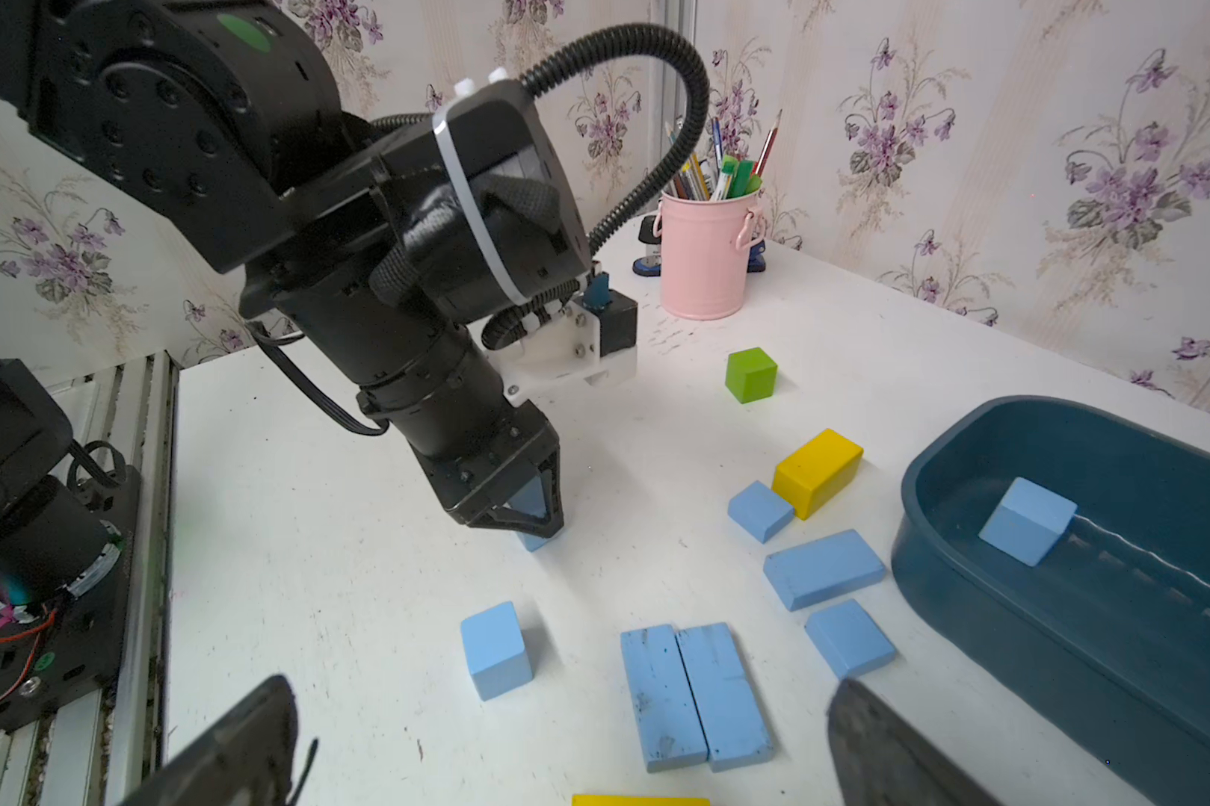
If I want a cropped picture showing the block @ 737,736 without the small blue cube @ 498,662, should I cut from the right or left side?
left

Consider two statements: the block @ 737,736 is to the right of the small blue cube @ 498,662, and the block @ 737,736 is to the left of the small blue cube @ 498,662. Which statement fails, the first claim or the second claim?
the second claim

